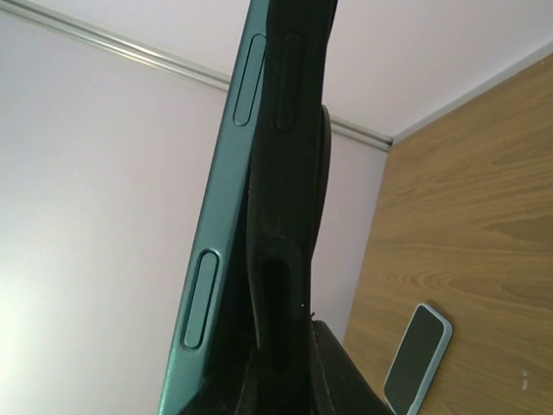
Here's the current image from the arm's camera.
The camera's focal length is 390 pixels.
Give me the depth of the spot at pixel x=235, y=29. -> 64.4 cm
Camera distance of the spot at pixel x=514, y=30? -> 47.7 cm
is the camera less than 46 cm away from the spot at pixel x=410, y=225
True or false? -> false
